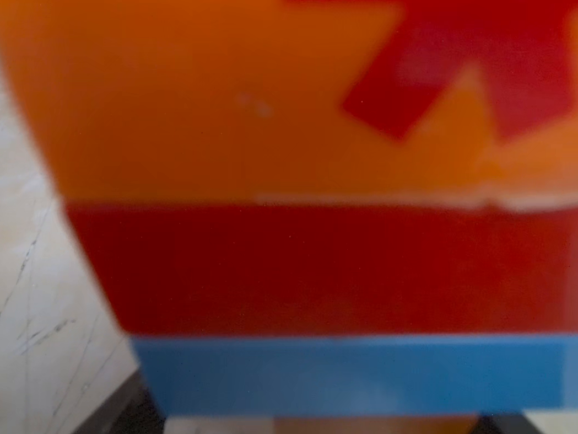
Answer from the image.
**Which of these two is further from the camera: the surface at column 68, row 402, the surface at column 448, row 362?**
The surface at column 68, row 402 sits farther back.

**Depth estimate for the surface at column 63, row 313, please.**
Approximately 139 mm.

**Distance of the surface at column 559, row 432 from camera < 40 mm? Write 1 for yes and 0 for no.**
0

